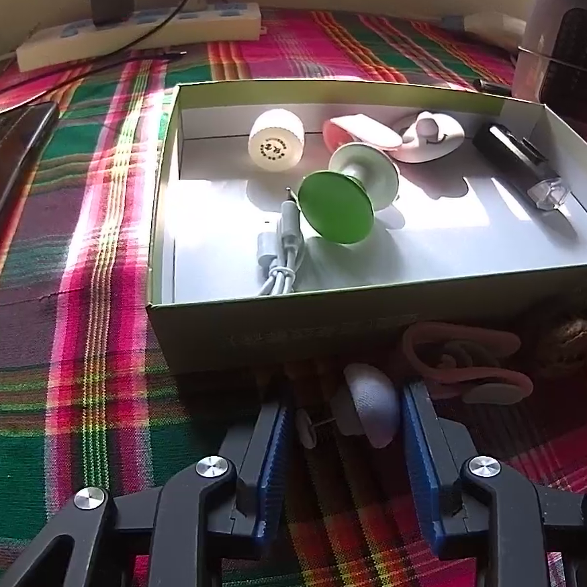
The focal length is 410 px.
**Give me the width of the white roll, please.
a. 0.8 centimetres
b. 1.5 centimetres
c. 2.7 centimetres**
c

